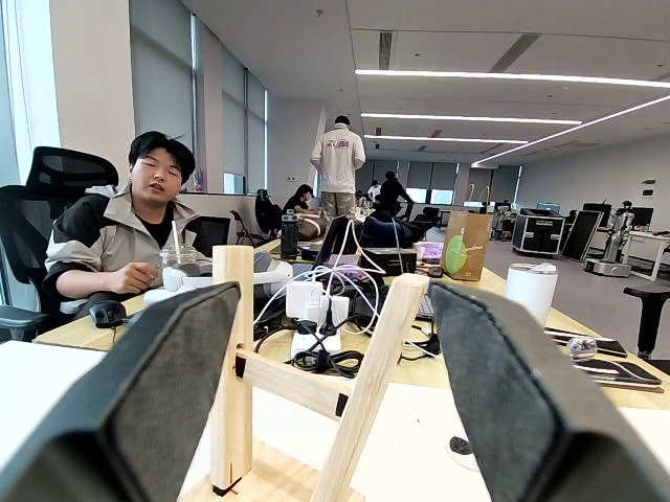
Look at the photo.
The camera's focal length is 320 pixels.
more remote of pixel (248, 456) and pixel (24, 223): pixel (24, 223)
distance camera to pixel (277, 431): 381 mm
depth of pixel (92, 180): 1176 mm
